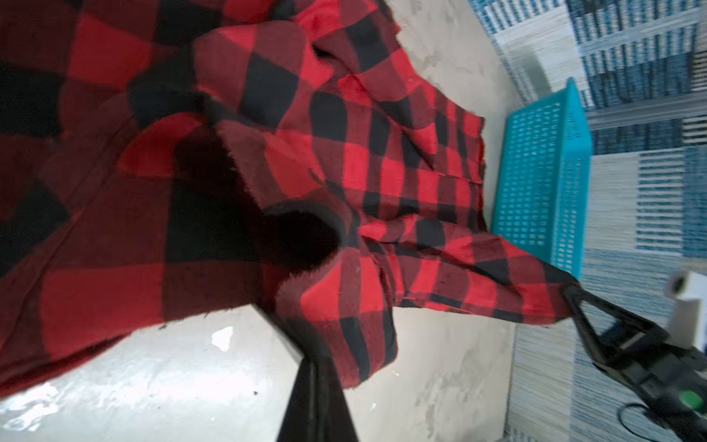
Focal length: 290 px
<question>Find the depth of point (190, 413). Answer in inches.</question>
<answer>about 8.1 in</answer>
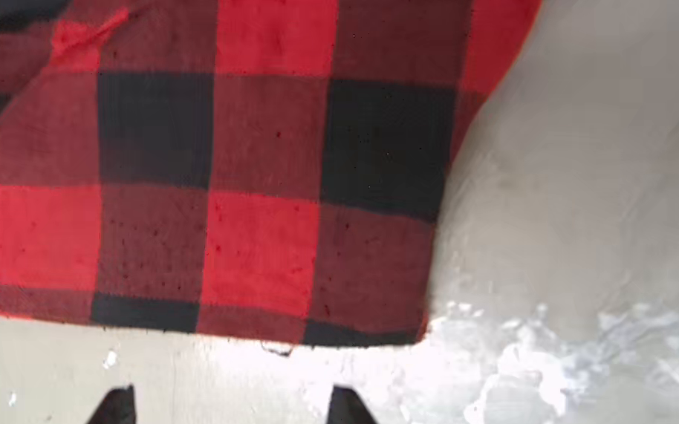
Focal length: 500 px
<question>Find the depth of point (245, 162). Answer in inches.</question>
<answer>about 6.7 in</answer>
